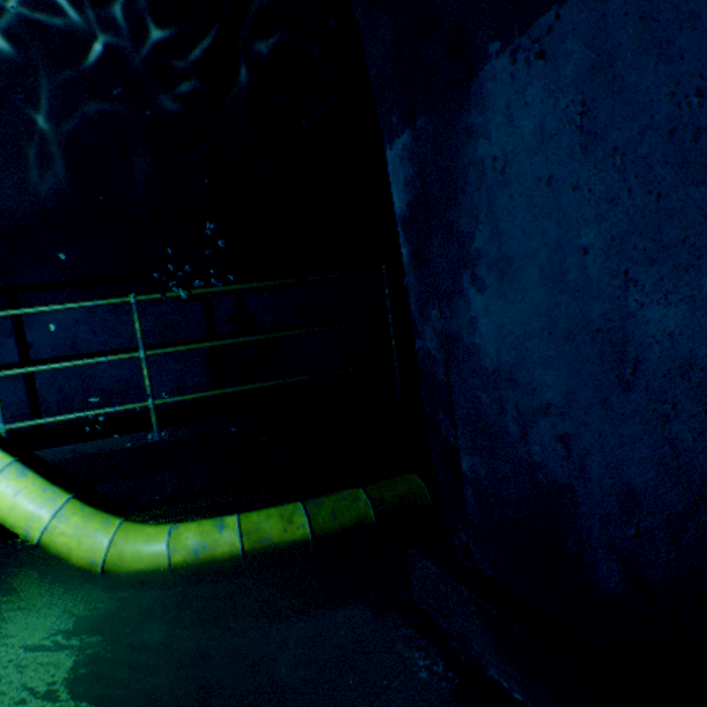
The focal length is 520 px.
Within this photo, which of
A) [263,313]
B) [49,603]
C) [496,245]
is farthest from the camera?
[263,313]

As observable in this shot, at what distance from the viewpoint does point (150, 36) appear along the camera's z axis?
491 cm

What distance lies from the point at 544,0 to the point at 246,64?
4949 millimetres

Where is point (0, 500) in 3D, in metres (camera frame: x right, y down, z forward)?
(-2.39, 1.00, 3.23)

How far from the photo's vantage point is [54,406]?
552 centimetres

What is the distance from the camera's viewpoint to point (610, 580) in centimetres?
132

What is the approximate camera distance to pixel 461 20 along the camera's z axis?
153 cm

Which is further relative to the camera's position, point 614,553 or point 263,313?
point 263,313

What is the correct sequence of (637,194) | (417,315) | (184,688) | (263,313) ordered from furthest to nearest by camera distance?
(263,313) > (184,688) > (417,315) > (637,194)

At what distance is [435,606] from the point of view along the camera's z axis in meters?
1.97

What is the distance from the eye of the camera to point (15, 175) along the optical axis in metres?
5.18

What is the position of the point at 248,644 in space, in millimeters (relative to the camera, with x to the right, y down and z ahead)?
(-516, 1418, 2392)

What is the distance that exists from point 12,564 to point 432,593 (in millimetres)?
3974

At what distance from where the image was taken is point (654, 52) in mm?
1062

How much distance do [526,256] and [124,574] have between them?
333cm

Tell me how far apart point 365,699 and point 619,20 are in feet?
6.69

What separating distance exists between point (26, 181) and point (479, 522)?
18.6ft

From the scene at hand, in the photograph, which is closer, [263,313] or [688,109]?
[688,109]

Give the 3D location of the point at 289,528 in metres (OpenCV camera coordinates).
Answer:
(-0.47, 1.26, 3.59)

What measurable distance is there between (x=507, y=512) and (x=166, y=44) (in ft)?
17.4

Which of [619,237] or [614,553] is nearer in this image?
[619,237]

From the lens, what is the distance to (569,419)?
1.37 m

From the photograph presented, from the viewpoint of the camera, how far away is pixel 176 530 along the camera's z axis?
352 cm
